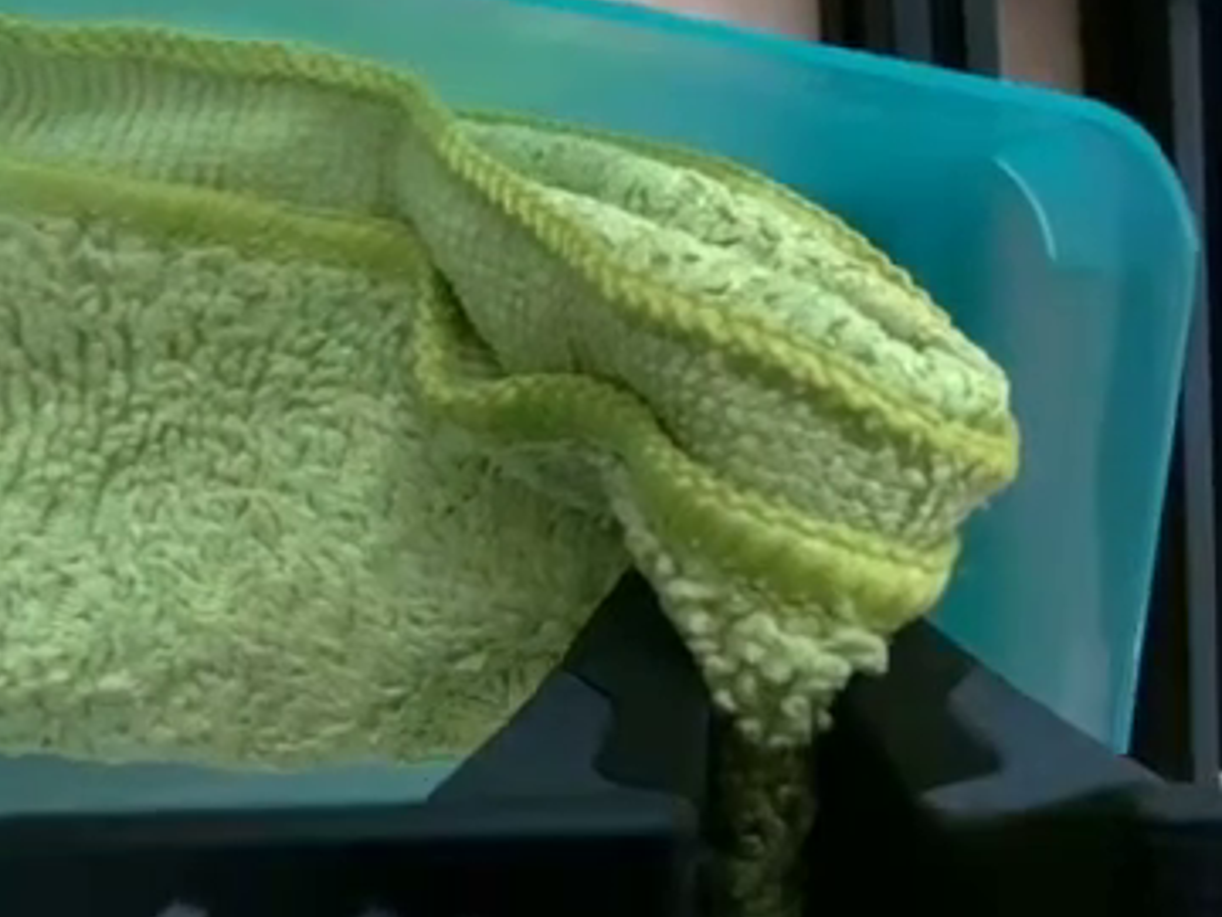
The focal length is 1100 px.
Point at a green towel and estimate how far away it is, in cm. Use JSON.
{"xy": [147, 385], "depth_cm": 10.7}
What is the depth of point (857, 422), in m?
0.081
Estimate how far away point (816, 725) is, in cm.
7.3
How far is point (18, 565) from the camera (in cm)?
10.3
